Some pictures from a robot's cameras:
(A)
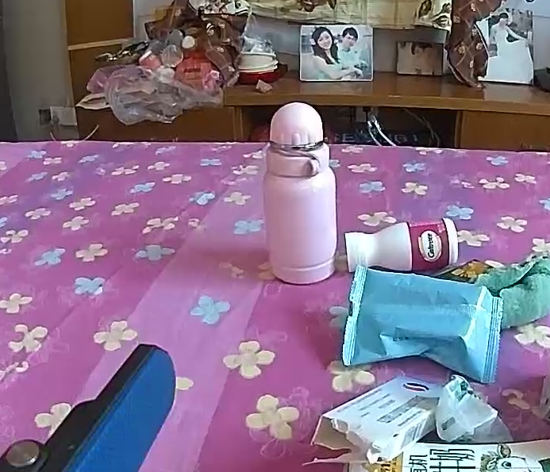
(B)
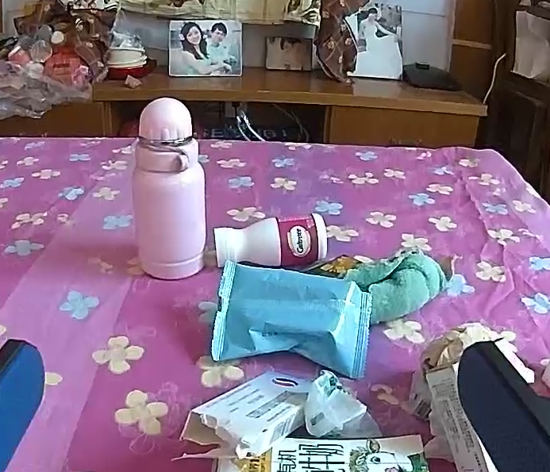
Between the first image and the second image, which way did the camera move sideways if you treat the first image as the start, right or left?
Right
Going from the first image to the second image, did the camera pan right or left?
Right
